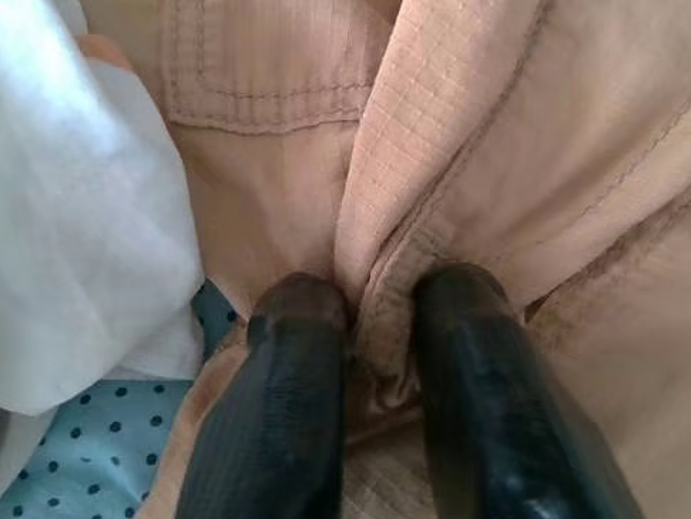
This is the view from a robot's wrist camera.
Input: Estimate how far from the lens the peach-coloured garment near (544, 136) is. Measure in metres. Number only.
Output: 0.088
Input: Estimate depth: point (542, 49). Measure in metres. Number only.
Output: 0.087
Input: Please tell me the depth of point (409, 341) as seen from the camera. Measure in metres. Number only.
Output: 0.087
